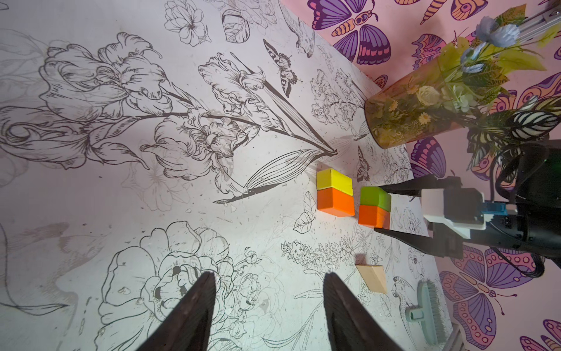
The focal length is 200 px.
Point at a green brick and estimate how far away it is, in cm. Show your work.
Position in the image: (375, 196)
Edge pixels: (360, 193), (391, 201)
Size in pixels = √((391 - 360)² + (201 - 193)²) = 32 px
Physical size ≈ 5.4 cm
Depth = focal length × physical size / size in pixels = 200 × 5.4 / 32 = 33.8 cm
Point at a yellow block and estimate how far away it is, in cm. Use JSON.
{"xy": [330, 178], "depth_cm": 30.5}
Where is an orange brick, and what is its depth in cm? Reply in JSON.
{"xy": [336, 202], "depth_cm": 29.7}
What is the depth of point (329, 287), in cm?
8.6
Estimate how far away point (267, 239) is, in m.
0.239
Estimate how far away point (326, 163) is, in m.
0.359
